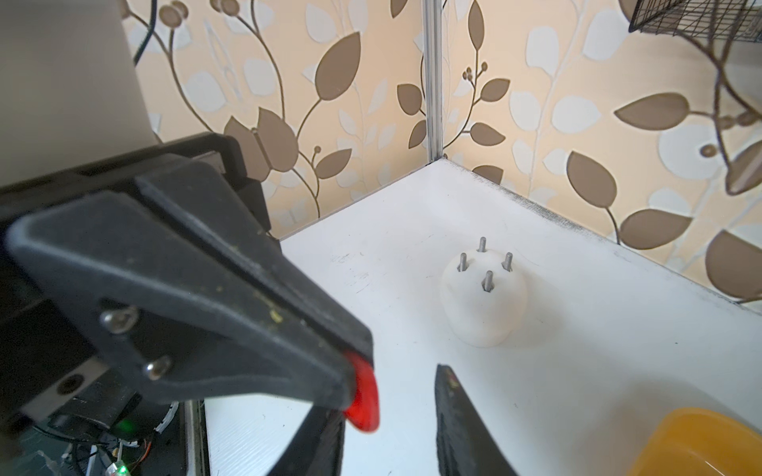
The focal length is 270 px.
<question>State the up/down offset of the yellow tray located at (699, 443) from the gripper's pointing line in the gripper's frame. Use meters.</question>
<answer>0.220 down</answer>
<question>Could you tell me how far to the left or right the yellow tray is from the fingers, in meters?</question>
<answer>0.323 to the right</answer>
<question>how far forward along the gripper's pointing direction is the yellow tray relative to the finger tips
Use meters. Just the number.</question>
<answer>0.096</answer>
